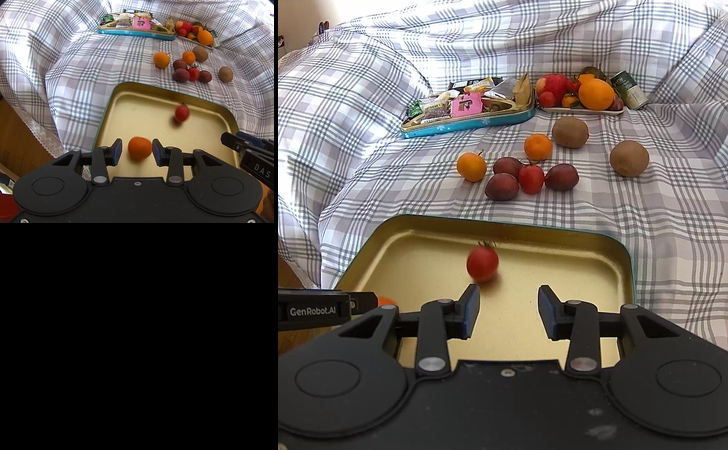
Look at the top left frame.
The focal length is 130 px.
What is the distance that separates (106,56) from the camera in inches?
12.74

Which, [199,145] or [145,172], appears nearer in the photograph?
[145,172]

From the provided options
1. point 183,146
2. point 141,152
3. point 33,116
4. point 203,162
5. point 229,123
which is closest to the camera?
point 203,162

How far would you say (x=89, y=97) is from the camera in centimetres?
26.0

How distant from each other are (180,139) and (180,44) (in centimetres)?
37.2

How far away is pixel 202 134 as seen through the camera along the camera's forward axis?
259mm

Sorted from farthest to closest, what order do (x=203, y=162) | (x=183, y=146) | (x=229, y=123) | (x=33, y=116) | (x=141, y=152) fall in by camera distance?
(x=33, y=116) → (x=229, y=123) → (x=183, y=146) → (x=141, y=152) → (x=203, y=162)

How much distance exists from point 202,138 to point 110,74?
0.839ft

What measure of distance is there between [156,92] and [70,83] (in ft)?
0.654

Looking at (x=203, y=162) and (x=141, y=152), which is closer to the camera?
(x=203, y=162)

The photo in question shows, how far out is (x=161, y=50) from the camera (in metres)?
0.378

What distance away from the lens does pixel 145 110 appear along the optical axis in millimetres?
265

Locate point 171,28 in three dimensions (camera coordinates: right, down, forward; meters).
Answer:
(0.131, -0.331, 0.415)

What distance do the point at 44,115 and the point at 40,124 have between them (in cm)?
3.8

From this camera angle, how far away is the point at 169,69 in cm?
32.8

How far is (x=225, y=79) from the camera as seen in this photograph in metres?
0.322

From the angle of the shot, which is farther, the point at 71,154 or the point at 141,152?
the point at 141,152

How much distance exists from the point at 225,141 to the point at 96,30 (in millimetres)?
526

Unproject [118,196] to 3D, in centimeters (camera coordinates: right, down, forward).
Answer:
(-0.9, 3.9, 4.9)

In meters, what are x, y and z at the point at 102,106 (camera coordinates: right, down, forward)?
(-0.074, -0.012, 0.257)

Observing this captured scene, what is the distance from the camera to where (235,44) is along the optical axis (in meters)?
0.415

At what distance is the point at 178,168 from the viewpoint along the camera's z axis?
2.80 inches

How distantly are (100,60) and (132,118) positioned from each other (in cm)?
18.5
